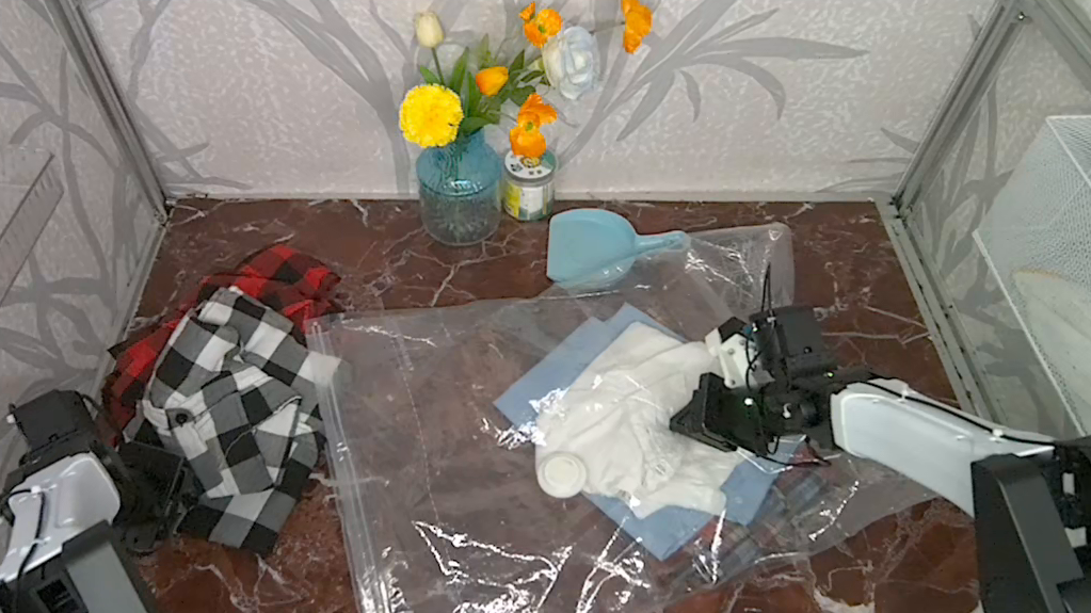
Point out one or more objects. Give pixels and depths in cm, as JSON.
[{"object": "small white lidded jar", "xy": [528, 196], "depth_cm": 117.5}, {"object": "blue glass flower vase", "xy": [459, 208], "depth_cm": 110.9}]
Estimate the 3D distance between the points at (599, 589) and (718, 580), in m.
0.132
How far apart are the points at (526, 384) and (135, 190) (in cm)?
68.5
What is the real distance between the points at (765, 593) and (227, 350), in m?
0.660
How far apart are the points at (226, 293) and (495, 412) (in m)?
0.358
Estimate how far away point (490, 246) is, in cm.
117.7
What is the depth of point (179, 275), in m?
1.143
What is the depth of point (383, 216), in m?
1.221
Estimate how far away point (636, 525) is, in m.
0.868
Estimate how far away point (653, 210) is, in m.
1.226
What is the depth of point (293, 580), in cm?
86.5
